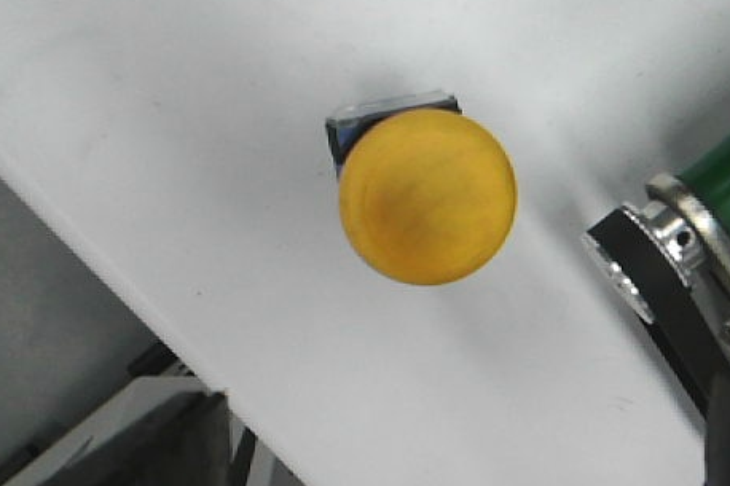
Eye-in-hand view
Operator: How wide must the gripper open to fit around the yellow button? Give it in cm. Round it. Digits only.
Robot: 4
